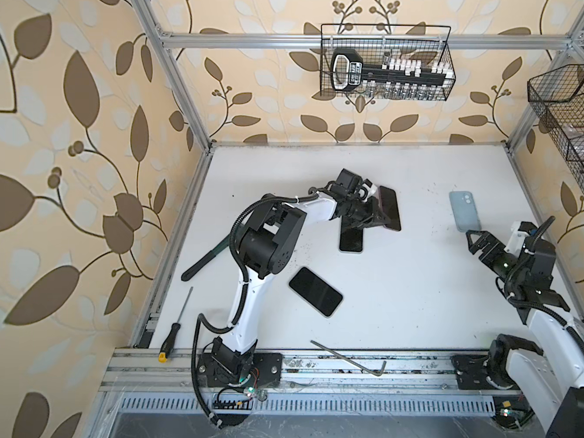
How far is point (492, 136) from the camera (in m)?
1.231
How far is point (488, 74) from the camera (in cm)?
103.3
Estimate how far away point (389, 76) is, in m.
0.847
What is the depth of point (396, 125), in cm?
119.8
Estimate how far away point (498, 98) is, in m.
1.097
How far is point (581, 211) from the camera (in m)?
0.923
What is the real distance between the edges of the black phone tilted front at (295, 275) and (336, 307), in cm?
14.2
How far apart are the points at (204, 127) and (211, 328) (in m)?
0.780
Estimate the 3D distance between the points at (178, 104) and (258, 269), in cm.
75.9
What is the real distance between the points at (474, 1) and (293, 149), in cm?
74.3
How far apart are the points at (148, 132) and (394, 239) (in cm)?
78.2
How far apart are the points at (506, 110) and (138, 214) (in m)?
1.223
